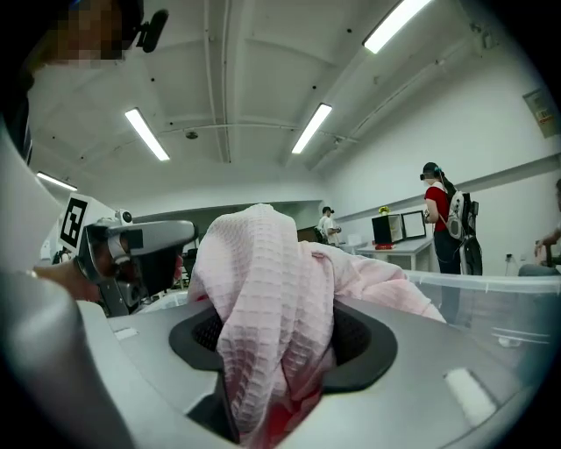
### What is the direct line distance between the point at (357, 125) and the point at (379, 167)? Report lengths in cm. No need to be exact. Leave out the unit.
90

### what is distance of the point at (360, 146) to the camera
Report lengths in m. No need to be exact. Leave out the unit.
2.40

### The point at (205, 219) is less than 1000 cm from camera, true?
yep

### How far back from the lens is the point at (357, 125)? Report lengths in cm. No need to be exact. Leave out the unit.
195

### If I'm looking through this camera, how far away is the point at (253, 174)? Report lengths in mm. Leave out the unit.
3334

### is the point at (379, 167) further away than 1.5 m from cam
yep

